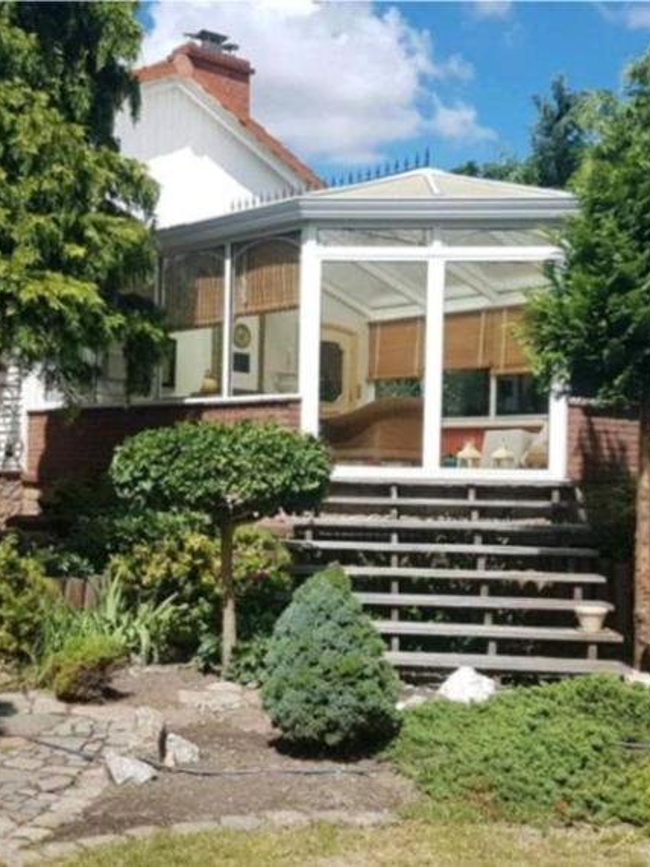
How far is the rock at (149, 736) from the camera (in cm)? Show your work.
Endpoints: (148, 707), (148, 758)
Actual span ≈ 31.2 cm
Apparent span = 758 − 707 = 51 px
Focal length ≈ 1070 px
Distance = focal length × actual span / apparent span = 1070 × 31.2 / 51 = 654.6 cm
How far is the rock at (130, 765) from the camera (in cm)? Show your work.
Endpoints: (102, 759), (157, 775)
Actual span ≈ 32.4 cm
Apparent span = √((157 − 102)² + (775 − 759)²) = 57 px
Distance = focal length × actual span / apparent span = 1070 × 32.4 / 57 = 608.2 cm
